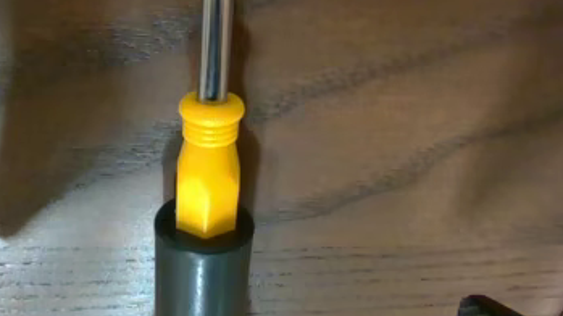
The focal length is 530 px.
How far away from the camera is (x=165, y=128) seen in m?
0.094

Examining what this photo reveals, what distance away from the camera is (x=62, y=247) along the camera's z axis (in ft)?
0.344

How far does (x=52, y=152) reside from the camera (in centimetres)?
9.3

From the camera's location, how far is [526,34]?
0.309 feet

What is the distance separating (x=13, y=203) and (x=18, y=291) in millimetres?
24

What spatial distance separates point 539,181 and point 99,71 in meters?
0.086

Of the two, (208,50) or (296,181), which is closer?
(208,50)

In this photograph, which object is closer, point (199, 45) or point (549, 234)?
point (199, 45)

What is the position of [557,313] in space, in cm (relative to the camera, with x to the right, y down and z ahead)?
(6.2, 3.5, 13.1)

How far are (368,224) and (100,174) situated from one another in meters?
0.055

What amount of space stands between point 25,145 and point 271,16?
0.051 meters

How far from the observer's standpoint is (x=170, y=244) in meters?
0.089

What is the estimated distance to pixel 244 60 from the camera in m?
0.089

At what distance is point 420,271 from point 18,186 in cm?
8.6

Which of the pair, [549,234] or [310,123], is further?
[549,234]

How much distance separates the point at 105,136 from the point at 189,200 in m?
0.021

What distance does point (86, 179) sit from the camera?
0.097 metres

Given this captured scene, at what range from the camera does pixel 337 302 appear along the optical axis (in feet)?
0.400

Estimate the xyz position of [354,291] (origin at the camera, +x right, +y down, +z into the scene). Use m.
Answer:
(0.015, 0.029, 0.121)

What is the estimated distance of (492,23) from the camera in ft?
0.302

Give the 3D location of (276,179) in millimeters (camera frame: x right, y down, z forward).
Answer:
(-1, 4, 103)
